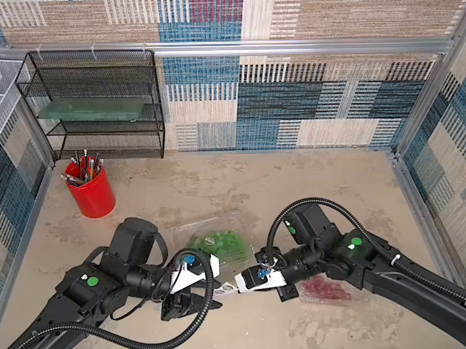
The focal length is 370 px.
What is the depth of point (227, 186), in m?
1.143
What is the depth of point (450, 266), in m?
1.016
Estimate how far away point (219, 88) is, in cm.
108.7
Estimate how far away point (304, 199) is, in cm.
56.0
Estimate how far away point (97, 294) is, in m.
0.510
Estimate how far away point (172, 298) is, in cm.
60.5
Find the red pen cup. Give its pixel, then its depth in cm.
(88, 182), 97.2 cm
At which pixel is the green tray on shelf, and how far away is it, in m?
(66, 109), 1.000 m
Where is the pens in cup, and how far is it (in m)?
(84, 169), 1.013 m
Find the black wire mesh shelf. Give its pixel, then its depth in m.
(83, 101), 1.092 m
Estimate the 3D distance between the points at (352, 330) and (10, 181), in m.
0.985
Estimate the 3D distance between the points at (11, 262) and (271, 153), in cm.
87.4
